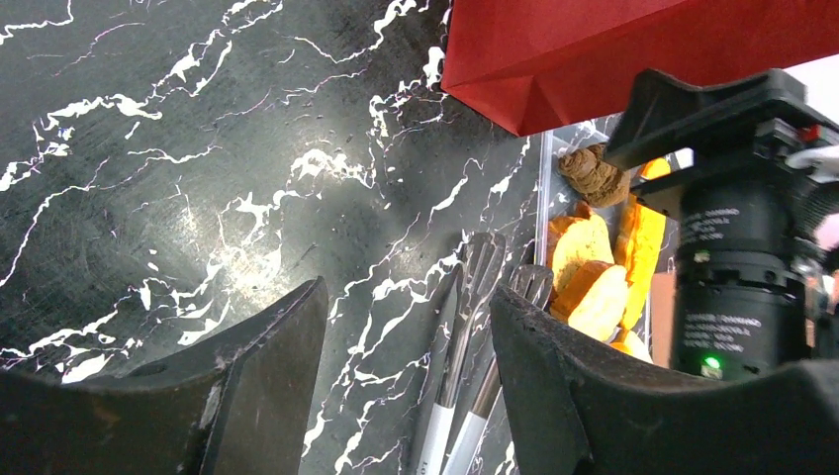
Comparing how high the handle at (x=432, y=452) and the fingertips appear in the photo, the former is lower.
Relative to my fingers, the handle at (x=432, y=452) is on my right.
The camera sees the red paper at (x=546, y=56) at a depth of 295 millimetres.
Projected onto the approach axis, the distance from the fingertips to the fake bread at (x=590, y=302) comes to 133 millimetres.
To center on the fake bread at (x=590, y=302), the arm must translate right.
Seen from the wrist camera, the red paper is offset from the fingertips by 94 millimetres right.
